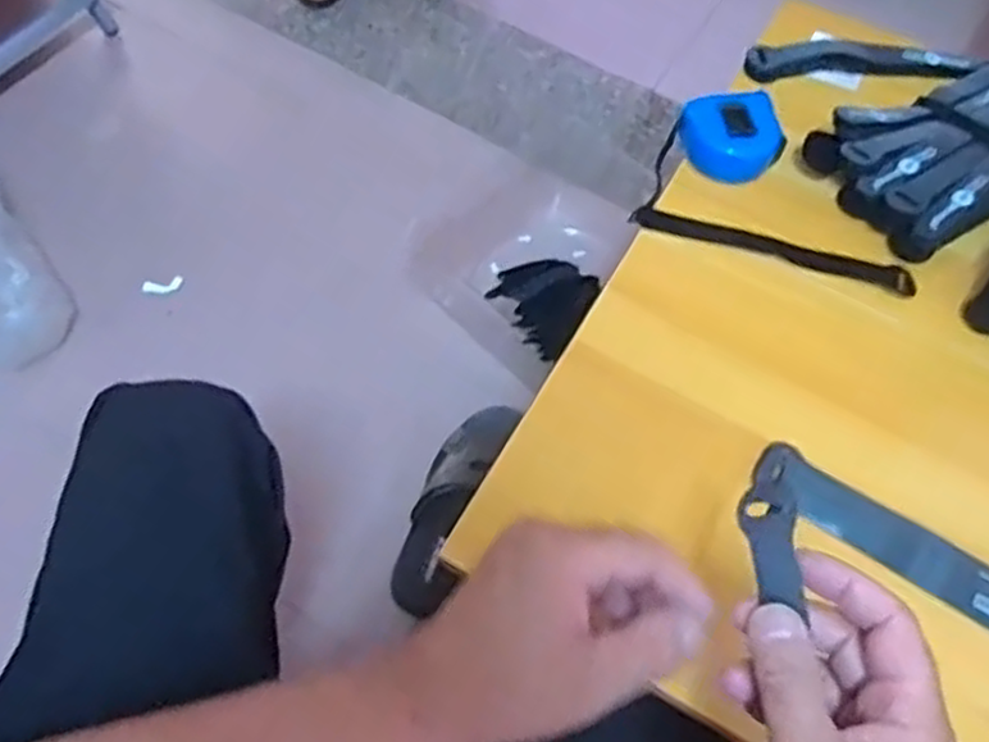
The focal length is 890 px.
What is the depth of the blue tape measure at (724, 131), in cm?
67.1
